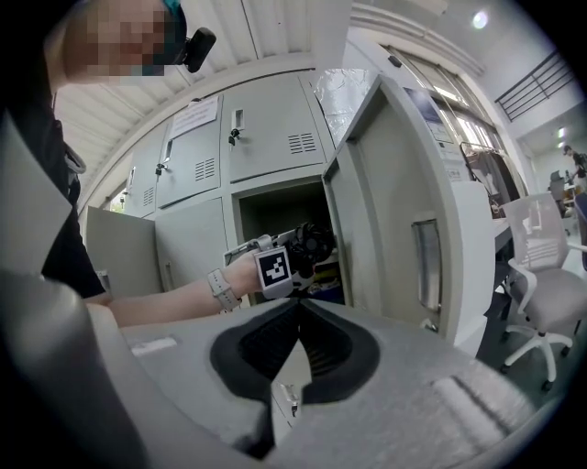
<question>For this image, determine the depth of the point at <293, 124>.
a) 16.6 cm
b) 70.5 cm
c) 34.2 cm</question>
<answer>c</answer>
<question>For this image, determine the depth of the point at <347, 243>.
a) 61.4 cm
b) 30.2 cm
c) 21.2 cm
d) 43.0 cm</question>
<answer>b</answer>
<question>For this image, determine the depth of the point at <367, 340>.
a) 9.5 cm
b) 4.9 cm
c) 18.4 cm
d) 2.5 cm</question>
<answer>b</answer>
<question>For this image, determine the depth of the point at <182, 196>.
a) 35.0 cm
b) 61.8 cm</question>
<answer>a</answer>
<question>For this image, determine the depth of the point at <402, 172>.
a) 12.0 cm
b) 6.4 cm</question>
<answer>a</answer>
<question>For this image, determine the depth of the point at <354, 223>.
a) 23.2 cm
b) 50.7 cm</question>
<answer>a</answer>
